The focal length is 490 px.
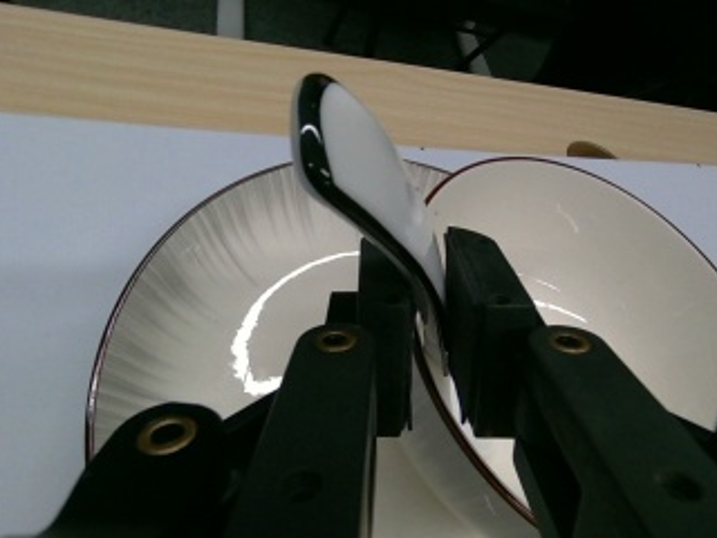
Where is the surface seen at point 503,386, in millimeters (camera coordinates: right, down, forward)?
(24, 20, 80)

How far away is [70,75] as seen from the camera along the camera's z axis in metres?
0.250

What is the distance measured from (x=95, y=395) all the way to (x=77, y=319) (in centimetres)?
5.2

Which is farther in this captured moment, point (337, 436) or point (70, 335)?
point (70, 335)

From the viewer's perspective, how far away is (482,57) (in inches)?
55.30

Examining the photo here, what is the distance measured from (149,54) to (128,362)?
0.667 feet

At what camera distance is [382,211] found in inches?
3.20

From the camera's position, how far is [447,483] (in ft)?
0.346

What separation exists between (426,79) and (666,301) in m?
0.219

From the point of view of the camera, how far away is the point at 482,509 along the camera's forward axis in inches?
3.90

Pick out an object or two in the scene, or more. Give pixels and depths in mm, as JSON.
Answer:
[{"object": "white spoon", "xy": [366, 169], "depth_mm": 81}, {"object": "bowl", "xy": [610, 258], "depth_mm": 157}]

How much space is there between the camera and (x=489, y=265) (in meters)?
0.091

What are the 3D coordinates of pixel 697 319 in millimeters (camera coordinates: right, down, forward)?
(106, 16, 144)

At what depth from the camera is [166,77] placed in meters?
0.266

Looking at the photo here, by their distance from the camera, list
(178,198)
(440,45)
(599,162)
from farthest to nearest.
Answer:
1. (440,45)
2. (599,162)
3. (178,198)

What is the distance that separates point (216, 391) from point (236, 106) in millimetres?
170

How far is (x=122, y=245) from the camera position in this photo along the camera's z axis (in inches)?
7.20

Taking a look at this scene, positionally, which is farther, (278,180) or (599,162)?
(599,162)
